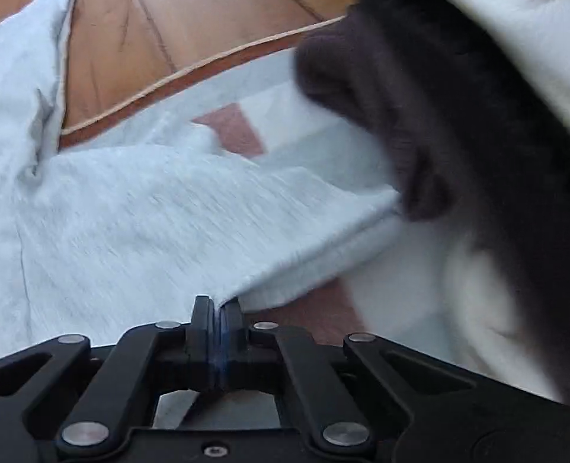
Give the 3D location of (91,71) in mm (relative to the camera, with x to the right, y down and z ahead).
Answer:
(-140, -119, 294)

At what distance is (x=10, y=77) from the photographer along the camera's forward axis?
30.8 centimetres

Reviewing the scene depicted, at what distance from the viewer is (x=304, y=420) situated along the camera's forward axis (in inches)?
2.62

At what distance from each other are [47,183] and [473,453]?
247mm

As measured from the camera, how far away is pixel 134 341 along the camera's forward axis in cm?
8.9

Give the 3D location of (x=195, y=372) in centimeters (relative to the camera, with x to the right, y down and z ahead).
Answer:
(-1.9, 3.1, 9.2)

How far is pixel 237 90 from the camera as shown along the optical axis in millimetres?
253

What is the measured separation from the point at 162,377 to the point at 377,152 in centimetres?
16.1

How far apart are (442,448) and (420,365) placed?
27 millimetres

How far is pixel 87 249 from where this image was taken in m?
0.20

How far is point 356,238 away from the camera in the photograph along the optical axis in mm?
178

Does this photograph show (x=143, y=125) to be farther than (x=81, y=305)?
Yes

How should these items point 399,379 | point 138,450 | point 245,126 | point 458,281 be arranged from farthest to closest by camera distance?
point 245,126
point 458,281
point 399,379
point 138,450

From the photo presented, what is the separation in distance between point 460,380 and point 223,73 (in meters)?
0.24

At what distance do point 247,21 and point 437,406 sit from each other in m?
0.29

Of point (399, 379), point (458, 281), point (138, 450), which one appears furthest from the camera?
point (458, 281)

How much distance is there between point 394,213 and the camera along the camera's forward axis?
7.42 inches

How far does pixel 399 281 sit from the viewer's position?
18.1 cm

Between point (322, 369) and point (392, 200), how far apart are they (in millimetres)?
117

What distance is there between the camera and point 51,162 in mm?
238

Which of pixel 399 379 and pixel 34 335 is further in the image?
pixel 34 335

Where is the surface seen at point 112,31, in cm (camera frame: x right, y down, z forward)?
(-13.7, -16.4, 32.1)

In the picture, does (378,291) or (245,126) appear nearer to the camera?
(378,291)
